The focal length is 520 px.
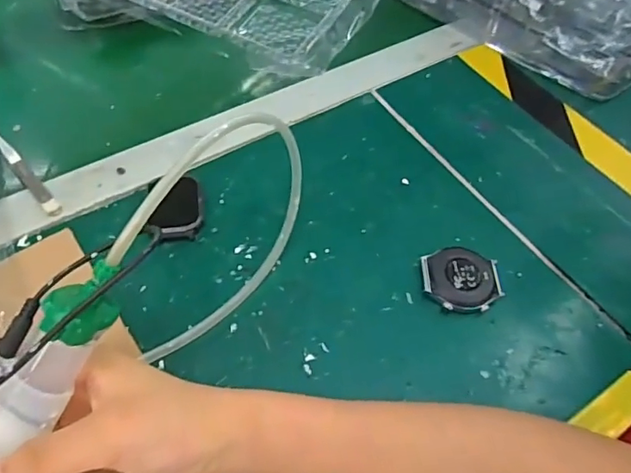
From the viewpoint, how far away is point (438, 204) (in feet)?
1.322

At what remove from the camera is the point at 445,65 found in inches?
19.26

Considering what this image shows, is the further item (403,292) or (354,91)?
(354,91)

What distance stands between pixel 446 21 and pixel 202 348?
1.330 feet

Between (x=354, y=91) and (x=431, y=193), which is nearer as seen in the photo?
(x=431, y=193)

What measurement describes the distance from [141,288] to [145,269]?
0.55 inches

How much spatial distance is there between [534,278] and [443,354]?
91 mm

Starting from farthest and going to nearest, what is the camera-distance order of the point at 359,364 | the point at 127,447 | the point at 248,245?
the point at 248,245, the point at 359,364, the point at 127,447

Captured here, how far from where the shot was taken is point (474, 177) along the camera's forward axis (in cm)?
42.1

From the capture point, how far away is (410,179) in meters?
0.412

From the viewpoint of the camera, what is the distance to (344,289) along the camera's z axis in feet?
1.184

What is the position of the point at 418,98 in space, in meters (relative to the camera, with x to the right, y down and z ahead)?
(0.094, -0.128, 0.467)

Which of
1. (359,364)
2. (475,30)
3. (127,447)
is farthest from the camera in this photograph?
(475,30)

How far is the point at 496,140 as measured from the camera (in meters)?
0.443

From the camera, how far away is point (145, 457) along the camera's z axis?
0.231 metres

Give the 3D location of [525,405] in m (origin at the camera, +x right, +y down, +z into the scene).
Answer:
(0.123, 0.096, 0.331)

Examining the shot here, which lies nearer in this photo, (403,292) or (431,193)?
(403,292)

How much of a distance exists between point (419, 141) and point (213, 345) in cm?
23.8

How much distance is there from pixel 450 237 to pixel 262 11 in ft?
0.753

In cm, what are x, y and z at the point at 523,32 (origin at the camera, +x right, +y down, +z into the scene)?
(19.9, -19.7, 48.6)

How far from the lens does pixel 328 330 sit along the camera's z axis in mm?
343

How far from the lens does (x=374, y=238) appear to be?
385 mm

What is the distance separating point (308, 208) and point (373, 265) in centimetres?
6.4
